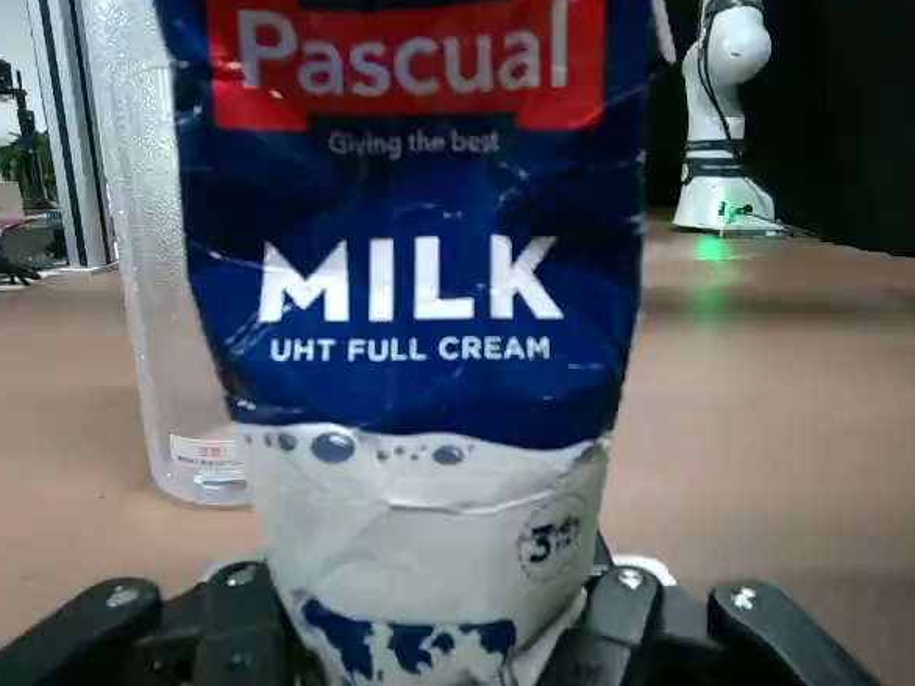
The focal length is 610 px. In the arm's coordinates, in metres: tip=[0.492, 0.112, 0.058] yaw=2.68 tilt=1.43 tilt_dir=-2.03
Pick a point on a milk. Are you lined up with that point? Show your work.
Milk: pixel (411, 296)
Going straight down, the gripper lands: below the image
Gap right in the image ≈ 0.001 m
Gap up in the image ≈ -0.065 m, ignoring height (the point only appears above the landing spot because of the viewpoint)
Image right, in the arm's axes = (cos(yaw), sin(yaw)) = (cos(2.68), sin(2.68)) = (-0.895, 0.445)
Image up, in the arm's axes = (-sin(yaw), cos(yaw)) = (-0.445, -0.895)
Move = gap right × image right + gap up × image up = 0.001 × (-0.895, 0.445) + (-0.065) × (-0.445, -0.895) = (0.028, 0.059) m
Target = tip + move = (0.492, 0.112) + (0.028, 0.059) = (0.520, 0.171) m
Length of the move = √(0.028² + 0.059²) = 0.065 m
Lined up (within 0.02 m)? 0.065 ≥ 0.02, so no
